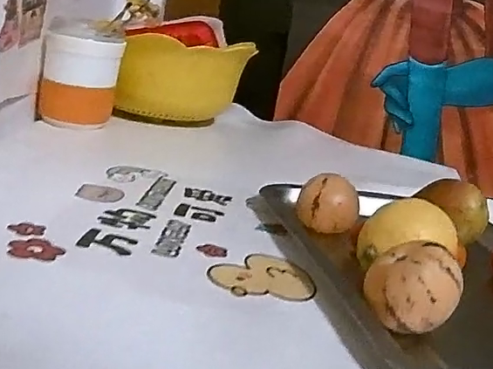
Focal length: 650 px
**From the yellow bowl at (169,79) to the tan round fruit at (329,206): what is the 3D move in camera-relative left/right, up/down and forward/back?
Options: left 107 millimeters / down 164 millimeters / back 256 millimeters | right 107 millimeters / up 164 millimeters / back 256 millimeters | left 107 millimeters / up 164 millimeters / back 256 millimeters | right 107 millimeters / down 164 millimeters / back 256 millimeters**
right 107 millimeters / down 164 millimeters / back 256 millimeters

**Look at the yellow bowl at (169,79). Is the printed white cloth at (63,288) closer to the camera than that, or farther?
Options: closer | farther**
closer

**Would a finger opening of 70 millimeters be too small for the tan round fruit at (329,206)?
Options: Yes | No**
No

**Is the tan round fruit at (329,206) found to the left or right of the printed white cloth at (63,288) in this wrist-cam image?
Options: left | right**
right

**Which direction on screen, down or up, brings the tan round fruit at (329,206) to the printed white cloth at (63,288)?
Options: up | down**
down

